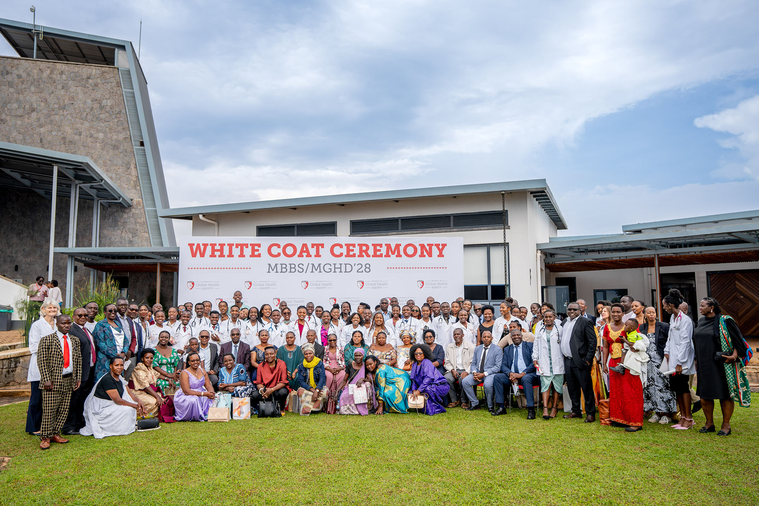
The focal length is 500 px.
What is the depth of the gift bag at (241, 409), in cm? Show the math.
Endpoints: (240, 397), (240, 419)
Physical size ≈ 33.0 cm
Size in the image = 419 - 397 = 22 px
Depth = focal length · physical size / size in the image = 500 · 33.0 / 22 = 750.0 cm
